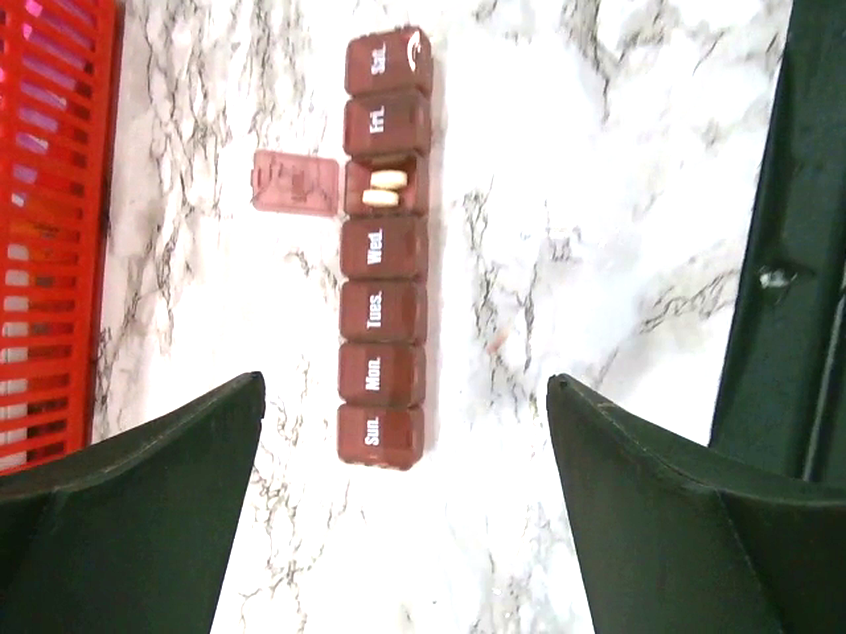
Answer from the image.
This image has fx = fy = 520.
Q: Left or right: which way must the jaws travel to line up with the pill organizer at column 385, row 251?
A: Left.
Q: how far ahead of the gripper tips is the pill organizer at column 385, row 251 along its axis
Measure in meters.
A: About 0.093 metres.
